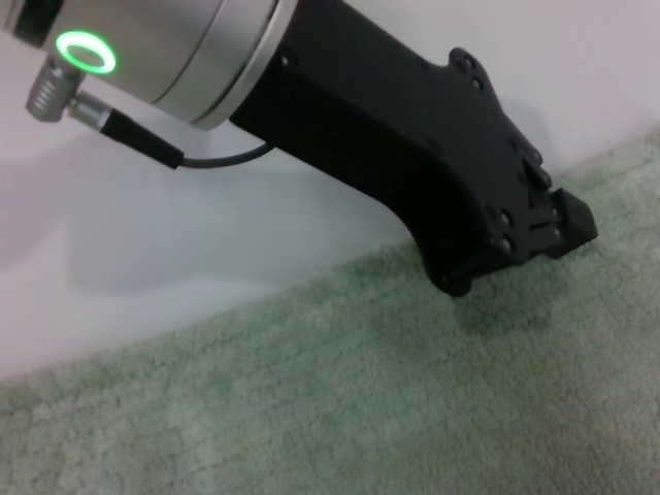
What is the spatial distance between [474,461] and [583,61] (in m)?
0.21

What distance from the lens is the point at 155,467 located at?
0.20 m

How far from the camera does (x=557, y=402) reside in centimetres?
21.1

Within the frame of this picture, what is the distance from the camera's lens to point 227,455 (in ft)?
0.66

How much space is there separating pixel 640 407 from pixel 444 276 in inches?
3.19

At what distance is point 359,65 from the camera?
0.17 m

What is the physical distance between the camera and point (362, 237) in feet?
0.82

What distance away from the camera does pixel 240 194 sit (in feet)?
0.87

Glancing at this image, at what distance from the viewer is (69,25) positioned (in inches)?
5.21

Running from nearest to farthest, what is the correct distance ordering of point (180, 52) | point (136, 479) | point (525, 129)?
point (180, 52), point (136, 479), point (525, 129)

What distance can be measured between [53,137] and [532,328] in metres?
0.23

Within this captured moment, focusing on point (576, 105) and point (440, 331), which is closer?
point (440, 331)

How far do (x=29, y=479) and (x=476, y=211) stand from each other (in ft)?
0.53

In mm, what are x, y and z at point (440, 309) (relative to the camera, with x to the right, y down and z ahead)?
(38, 22, 230)

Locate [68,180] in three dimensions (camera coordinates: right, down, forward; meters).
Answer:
(-0.116, -0.030, 0.273)

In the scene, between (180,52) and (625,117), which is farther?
(625,117)

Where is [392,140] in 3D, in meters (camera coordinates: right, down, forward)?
(0.015, -0.029, 0.169)

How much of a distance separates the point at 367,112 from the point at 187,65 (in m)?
0.05

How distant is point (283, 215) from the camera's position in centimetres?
25.9

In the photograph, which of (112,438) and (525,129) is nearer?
(112,438)

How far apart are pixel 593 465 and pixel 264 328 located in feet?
0.39

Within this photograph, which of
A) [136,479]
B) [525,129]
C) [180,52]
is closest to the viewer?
[180,52]

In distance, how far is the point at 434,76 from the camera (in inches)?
7.47
